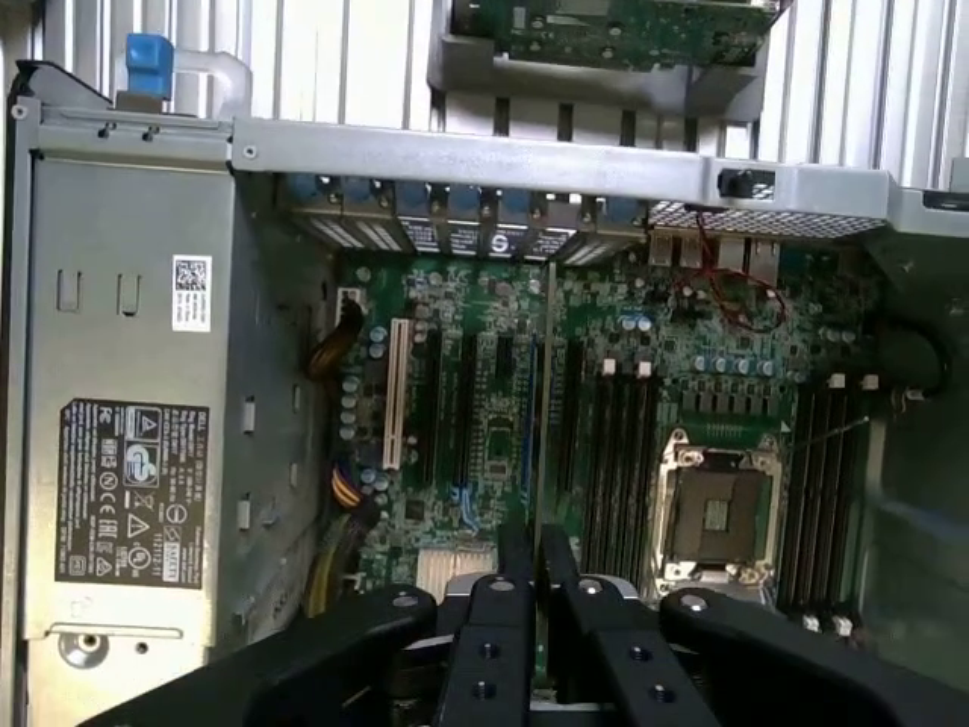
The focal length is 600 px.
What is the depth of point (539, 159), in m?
0.20
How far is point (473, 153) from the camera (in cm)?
19.8
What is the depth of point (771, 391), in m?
0.36
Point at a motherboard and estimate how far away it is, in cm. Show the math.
Pixel: (682, 364)
Opposite edges: (338, 412), (797, 419)
Apparent size = √((797 − 338)² + (419 − 412)²) = 459 px
Physical size ≈ 27.6 cm
Depth = focal length × physical size / apparent size = 600 × 27.6 / 459 = 36.1 cm
